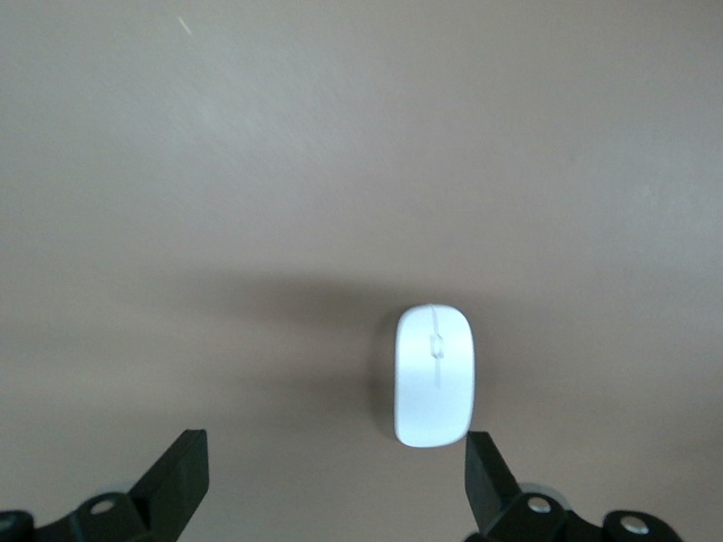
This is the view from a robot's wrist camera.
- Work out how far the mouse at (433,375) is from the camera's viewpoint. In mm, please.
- 320 millimeters
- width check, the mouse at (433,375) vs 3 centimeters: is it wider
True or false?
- True
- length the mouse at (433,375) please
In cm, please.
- 11.2 centimeters
